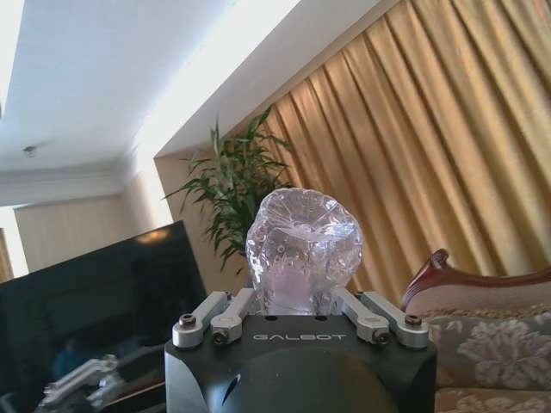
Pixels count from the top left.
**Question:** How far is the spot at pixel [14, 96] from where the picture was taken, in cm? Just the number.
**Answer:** 187

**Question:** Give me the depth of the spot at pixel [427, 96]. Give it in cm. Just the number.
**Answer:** 204

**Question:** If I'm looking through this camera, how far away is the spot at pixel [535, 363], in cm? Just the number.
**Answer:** 114

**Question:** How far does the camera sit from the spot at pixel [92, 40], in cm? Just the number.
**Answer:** 172

